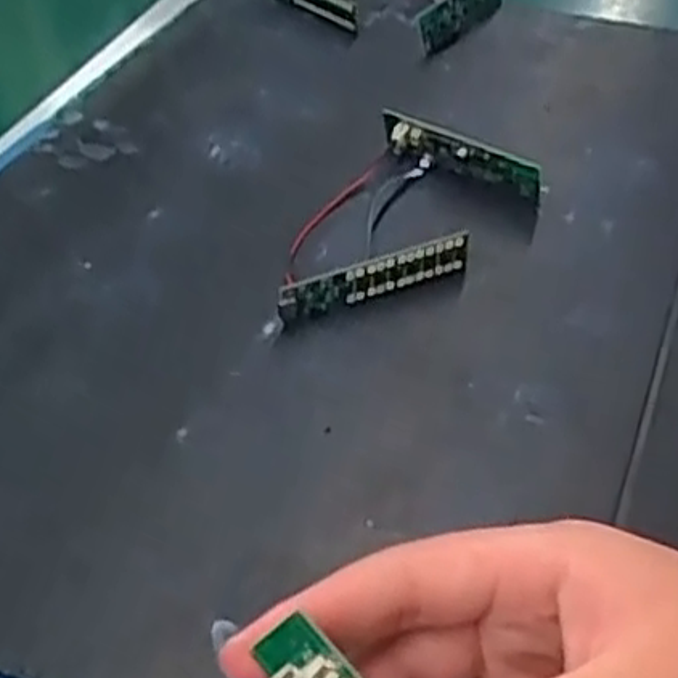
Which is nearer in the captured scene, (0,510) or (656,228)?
(0,510)

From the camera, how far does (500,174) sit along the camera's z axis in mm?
468

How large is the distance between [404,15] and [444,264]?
21.9 centimetres

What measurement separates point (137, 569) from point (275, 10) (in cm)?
37.8

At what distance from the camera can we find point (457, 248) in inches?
16.84

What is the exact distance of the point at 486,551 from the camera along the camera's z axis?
22.9cm

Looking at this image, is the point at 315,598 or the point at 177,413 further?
the point at 177,413

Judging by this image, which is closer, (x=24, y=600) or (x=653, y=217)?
(x=24, y=600)

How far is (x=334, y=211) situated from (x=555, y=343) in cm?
11.9

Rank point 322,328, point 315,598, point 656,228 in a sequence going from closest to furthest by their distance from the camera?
point 315,598
point 322,328
point 656,228

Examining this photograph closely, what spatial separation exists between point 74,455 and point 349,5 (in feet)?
1.082

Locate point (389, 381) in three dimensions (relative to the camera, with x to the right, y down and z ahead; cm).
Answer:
(1.8, 1.6, 38.8)

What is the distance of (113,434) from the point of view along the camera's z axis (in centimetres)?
36.8

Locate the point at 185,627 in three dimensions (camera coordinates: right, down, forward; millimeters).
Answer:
(-46, 86, 314)

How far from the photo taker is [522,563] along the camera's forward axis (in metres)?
0.227

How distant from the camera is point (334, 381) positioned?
1.274 ft

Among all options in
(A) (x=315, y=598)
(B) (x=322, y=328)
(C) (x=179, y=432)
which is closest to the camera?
(A) (x=315, y=598)

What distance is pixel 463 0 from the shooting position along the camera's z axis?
0.578 metres

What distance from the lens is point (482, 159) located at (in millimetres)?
469

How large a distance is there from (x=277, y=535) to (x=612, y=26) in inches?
15.69

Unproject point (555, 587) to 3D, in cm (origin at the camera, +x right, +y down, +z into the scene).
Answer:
(4.6, 5.3, 22.5)

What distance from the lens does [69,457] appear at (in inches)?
14.13

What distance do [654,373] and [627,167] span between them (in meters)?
0.136
